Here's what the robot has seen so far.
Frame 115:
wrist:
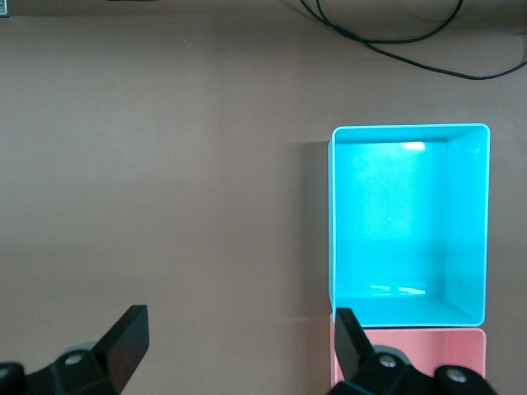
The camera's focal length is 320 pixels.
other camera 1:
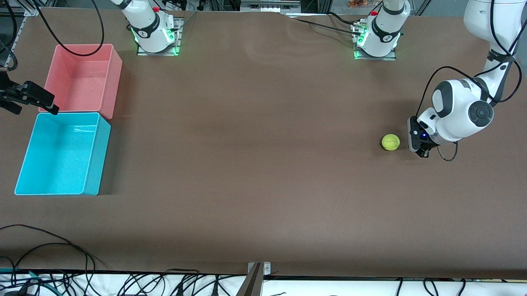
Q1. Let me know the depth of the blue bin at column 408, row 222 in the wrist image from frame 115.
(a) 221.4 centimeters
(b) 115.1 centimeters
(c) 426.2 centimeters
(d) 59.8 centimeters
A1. d

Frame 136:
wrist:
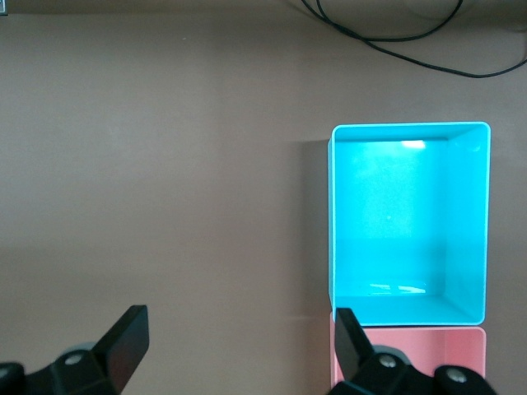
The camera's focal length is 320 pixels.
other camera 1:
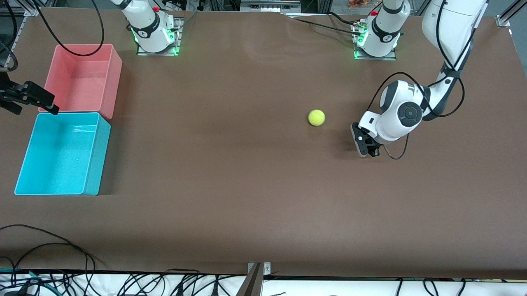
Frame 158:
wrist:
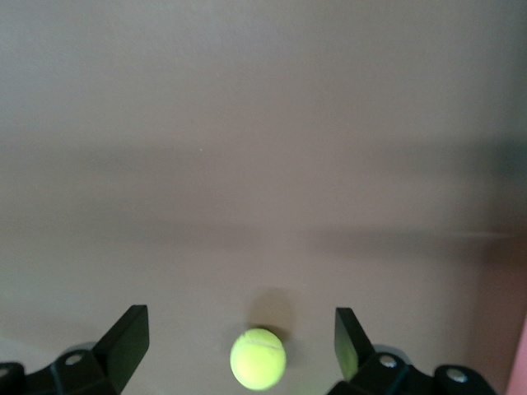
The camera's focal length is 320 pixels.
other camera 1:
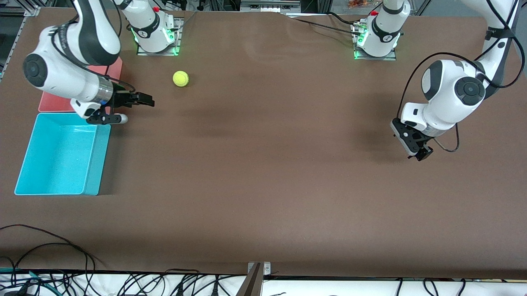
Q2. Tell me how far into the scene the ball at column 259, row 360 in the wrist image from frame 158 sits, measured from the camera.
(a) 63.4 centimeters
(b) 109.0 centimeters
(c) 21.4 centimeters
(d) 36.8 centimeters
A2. d

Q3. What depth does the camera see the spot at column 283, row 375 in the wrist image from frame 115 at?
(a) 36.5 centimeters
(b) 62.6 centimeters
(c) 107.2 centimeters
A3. b

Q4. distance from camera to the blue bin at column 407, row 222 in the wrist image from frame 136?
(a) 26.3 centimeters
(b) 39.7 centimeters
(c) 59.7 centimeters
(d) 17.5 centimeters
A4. c

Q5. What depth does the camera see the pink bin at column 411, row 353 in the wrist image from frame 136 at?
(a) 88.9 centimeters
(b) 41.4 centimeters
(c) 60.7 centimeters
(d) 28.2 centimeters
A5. c

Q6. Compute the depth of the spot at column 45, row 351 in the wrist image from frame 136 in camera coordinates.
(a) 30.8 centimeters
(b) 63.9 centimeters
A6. b

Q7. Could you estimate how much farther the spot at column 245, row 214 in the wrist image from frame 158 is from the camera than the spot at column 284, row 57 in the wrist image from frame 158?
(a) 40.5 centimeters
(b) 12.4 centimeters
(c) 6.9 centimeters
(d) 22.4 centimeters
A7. c

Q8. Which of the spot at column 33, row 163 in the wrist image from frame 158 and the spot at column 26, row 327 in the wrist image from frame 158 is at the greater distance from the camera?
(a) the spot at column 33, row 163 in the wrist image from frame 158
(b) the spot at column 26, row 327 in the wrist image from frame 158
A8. b

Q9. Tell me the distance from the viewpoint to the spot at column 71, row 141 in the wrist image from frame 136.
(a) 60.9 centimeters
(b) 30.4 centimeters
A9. a

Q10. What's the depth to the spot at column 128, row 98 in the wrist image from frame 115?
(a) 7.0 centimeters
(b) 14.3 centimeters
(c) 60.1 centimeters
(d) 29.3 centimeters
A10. c

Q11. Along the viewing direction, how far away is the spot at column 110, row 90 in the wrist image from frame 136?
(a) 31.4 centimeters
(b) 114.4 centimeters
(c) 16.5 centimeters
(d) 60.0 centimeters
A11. d

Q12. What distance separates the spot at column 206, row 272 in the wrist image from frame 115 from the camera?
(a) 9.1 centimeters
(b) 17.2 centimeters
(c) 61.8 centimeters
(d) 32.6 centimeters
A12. c

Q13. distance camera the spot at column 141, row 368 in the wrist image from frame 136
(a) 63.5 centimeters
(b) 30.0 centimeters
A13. a

